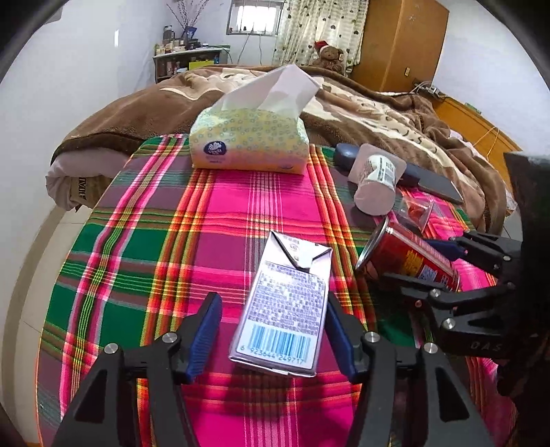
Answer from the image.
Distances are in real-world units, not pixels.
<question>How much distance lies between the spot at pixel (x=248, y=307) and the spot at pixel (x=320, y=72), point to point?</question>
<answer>Approximately 61.0 inches</answer>
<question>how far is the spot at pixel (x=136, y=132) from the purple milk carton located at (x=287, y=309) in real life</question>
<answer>Approximately 17.7 inches</answer>
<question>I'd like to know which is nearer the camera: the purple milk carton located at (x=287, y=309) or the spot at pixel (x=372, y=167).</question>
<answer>The purple milk carton located at (x=287, y=309)</answer>
